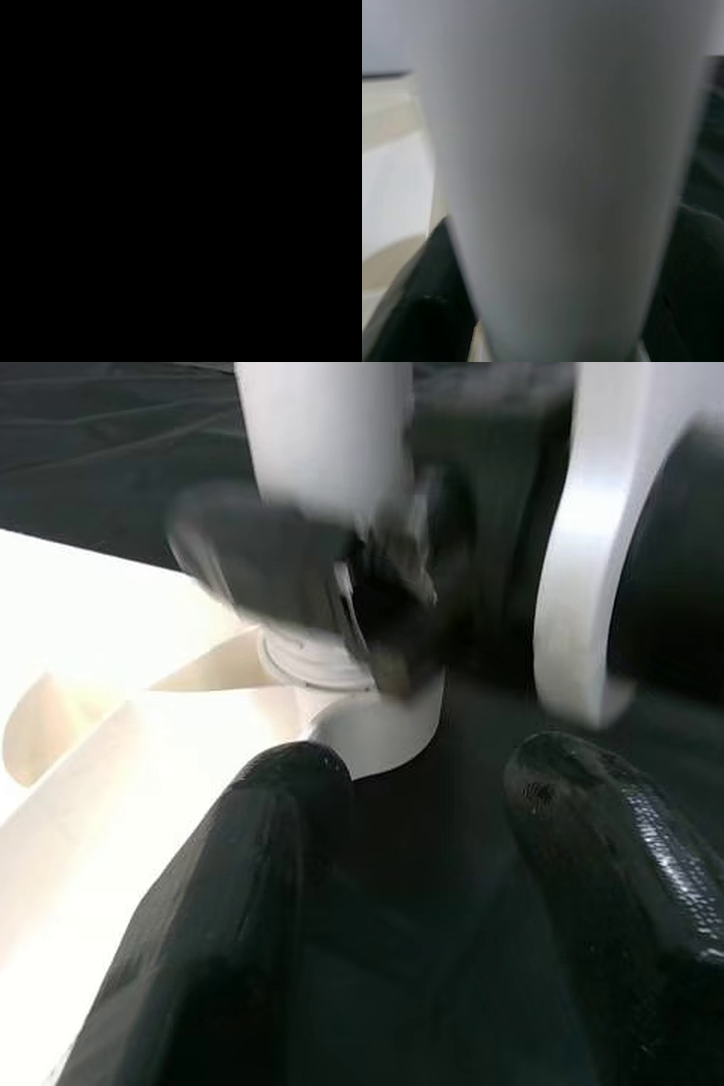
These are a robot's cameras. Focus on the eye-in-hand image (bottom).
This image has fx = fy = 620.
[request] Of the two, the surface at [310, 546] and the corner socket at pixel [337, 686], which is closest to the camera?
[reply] the surface at [310, 546]
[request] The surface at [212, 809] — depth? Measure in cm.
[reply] 7.9 centimeters
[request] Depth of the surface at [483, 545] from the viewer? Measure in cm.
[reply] 10.9 centimeters
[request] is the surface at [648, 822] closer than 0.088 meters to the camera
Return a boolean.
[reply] true
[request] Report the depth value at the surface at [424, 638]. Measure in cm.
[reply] 11.3 centimeters
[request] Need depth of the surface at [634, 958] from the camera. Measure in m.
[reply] 0.062 meters
